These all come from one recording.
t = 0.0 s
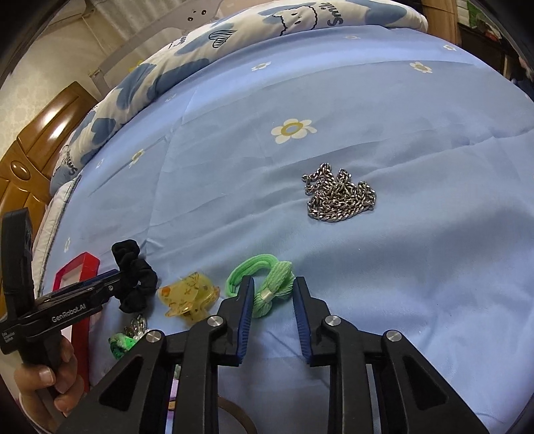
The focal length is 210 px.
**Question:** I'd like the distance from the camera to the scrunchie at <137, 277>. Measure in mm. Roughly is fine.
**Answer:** 156 mm.

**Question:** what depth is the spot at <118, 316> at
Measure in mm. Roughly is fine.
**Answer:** 163 mm.

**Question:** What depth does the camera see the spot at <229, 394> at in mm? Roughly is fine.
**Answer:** 99 mm.

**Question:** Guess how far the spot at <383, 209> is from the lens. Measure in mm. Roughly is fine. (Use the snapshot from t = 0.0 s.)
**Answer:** 130 mm.

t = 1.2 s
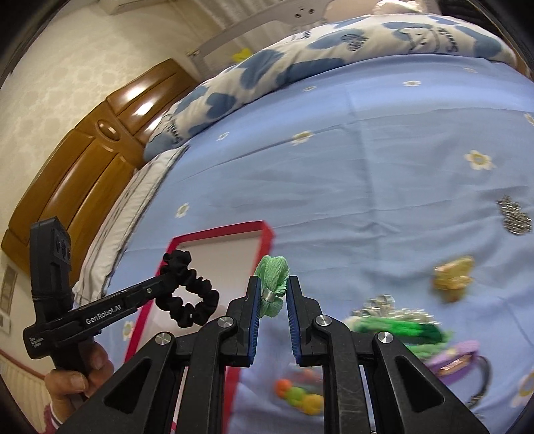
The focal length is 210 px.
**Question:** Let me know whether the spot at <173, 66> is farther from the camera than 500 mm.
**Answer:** Yes.

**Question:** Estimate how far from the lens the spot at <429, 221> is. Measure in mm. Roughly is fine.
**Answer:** 173 mm.

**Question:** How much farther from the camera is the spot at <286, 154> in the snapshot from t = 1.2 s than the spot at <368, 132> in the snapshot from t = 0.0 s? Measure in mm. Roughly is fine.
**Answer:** 205 mm.

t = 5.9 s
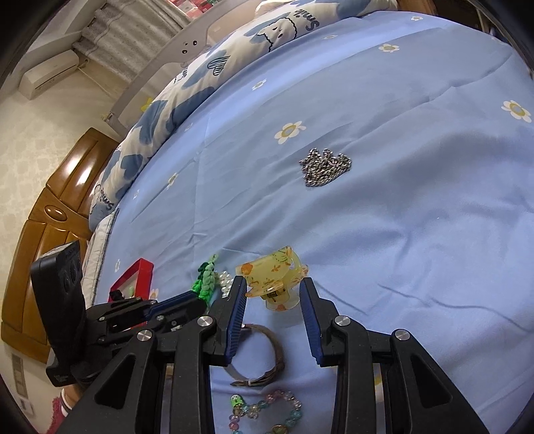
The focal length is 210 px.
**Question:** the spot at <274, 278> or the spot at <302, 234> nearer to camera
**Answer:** The spot at <274, 278>.

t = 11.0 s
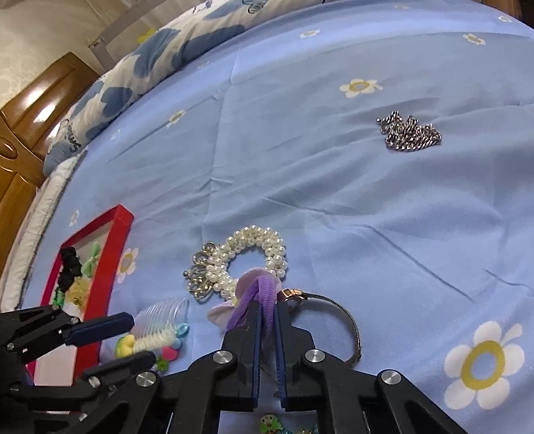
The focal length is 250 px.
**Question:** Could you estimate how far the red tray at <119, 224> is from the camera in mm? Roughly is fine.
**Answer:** 272 mm.

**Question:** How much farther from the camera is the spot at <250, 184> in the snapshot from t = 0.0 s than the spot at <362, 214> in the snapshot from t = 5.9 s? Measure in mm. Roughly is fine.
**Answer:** 32 mm.

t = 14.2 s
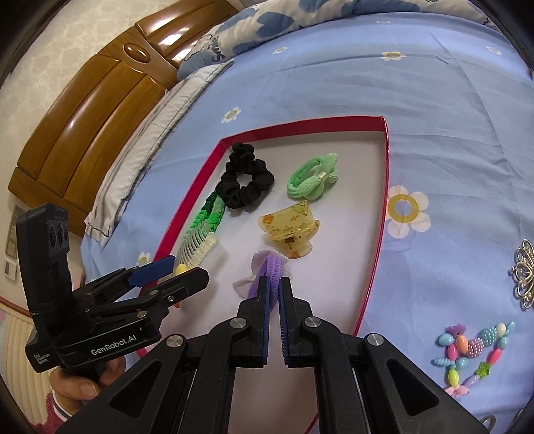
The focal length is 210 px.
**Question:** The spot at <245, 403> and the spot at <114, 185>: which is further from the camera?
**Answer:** The spot at <114, 185>.

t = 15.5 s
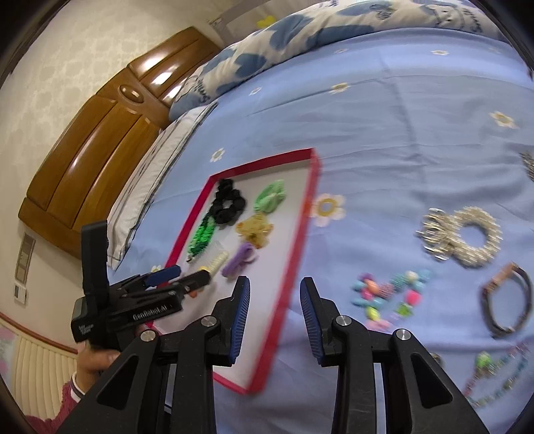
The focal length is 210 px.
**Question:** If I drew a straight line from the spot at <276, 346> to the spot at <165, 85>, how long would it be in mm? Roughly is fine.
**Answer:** 1407 mm.

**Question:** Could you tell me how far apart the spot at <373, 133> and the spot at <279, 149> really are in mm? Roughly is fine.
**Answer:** 162 mm.

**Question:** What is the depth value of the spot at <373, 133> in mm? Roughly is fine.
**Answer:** 238 mm.

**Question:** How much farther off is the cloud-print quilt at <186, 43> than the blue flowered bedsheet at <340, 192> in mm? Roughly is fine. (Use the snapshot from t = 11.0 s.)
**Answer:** 458 mm.

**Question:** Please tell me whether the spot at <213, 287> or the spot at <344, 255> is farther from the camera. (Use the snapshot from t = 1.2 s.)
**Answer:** The spot at <213, 287>.

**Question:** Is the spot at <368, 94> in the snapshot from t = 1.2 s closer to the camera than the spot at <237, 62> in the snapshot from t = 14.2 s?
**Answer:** Yes.

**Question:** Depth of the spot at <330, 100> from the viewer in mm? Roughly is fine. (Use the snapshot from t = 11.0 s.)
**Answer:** 254 mm.

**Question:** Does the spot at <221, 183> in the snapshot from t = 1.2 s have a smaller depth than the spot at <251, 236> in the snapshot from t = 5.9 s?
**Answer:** No.

